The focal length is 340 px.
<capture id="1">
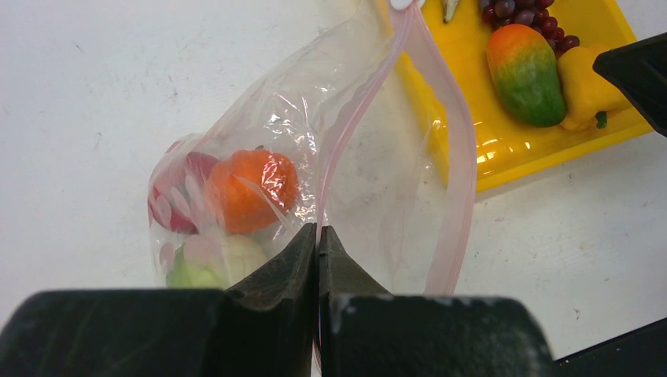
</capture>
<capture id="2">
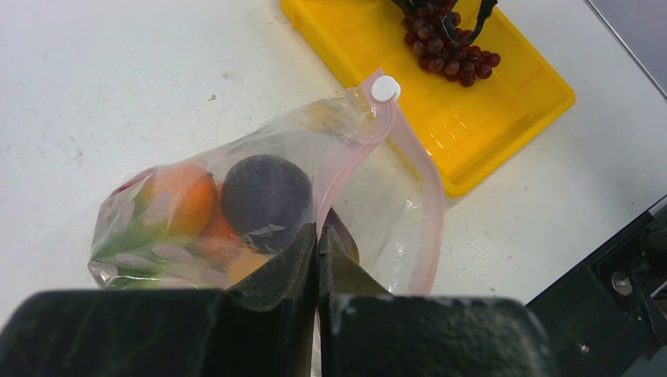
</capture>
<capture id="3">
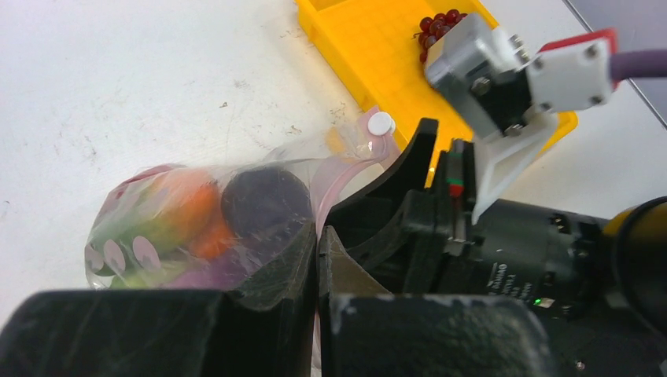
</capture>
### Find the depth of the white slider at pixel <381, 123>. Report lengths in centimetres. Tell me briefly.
Roughly 20.4 cm from the viewpoint.

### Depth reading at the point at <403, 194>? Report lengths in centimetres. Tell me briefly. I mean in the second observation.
Approximately 43.2 cm.

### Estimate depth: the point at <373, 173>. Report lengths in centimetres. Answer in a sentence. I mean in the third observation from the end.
The depth is 38.5 cm.

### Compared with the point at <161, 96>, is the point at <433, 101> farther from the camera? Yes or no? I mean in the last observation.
Yes

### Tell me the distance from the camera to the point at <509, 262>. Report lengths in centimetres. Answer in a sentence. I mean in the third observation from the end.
It's roughly 37.1 cm from the lens.

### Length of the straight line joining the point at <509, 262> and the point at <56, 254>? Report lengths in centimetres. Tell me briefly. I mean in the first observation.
~49.0 cm

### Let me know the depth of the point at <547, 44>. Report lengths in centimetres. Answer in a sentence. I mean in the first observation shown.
It's roughly 35.9 cm from the lens.

